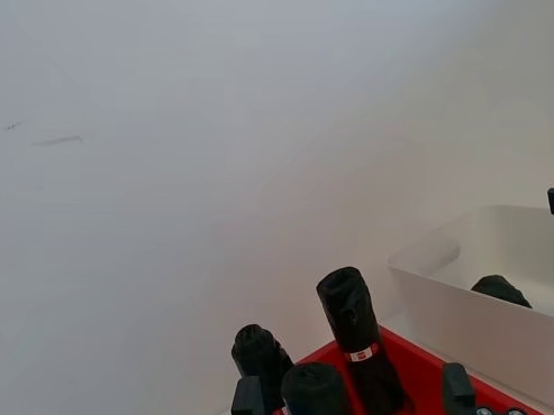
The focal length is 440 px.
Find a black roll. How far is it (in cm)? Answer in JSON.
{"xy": [343, 291], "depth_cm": 39.4}
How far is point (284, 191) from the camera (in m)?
0.528
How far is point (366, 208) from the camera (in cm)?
58.8
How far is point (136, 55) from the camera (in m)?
0.431
